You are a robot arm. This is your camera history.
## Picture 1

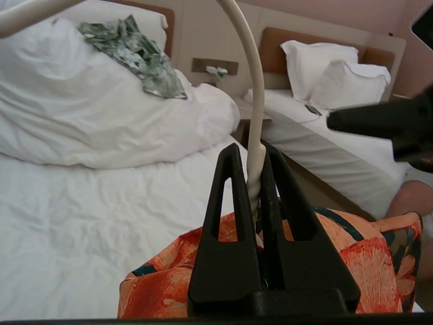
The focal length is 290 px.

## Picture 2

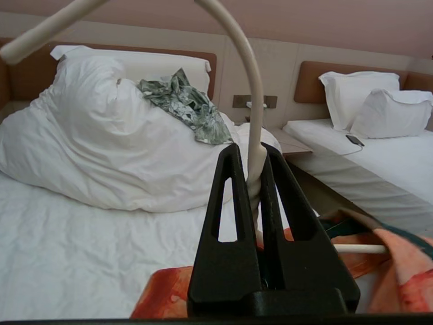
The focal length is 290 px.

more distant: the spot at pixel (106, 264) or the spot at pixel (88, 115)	the spot at pixel (88, 115)
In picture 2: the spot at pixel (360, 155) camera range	5.4 feet
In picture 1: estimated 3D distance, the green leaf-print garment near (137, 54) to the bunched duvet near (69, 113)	0.9 feet
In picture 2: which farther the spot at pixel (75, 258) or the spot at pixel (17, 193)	the spot at pixel (17, 193)
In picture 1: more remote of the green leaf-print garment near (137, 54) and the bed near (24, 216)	the green leaf-print garment
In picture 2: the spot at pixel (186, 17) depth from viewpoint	5.5 feet
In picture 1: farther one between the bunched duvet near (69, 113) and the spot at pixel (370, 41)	the spot at pixel (370, 41)
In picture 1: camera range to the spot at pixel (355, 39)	7.9 feet
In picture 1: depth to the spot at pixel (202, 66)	6.3 feet
